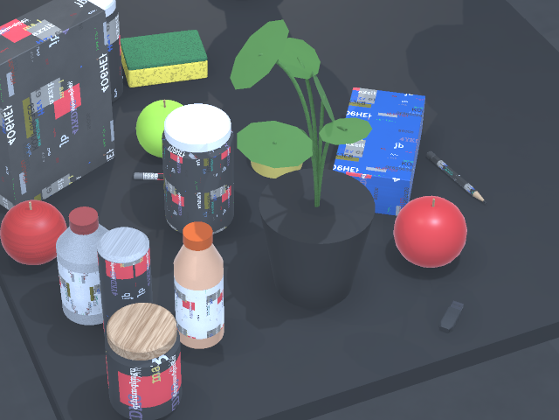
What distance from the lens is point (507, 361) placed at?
249.2 cm

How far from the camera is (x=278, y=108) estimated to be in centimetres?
184.6

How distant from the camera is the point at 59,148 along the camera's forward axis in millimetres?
1677

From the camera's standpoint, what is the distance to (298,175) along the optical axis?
1.57 m

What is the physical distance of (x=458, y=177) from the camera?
1733 mm

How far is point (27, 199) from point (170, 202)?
0.17 metres

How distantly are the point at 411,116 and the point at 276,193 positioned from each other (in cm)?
27.6

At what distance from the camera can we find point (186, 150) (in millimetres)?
1572

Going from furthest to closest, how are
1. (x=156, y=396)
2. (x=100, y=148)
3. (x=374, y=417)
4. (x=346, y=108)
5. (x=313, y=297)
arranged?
(x=374, y=417)
(x=346, y=108)
(x=100, y=148)
(x=313, y=297)
(x=156, y=396)

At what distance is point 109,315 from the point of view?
4.870ft

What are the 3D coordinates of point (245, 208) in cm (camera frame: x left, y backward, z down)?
(4.0, -169.4, -0.2)

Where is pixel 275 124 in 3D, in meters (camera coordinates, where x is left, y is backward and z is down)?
(0.004, -1.375, -0.081)

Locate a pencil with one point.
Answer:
(454, 176)

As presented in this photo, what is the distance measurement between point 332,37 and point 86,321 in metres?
0.62

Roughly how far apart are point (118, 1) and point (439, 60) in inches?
18.22

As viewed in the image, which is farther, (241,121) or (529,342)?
(241,121)

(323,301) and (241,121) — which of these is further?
(241,121)

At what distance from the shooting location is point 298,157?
1.35m

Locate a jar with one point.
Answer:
(143, 361)
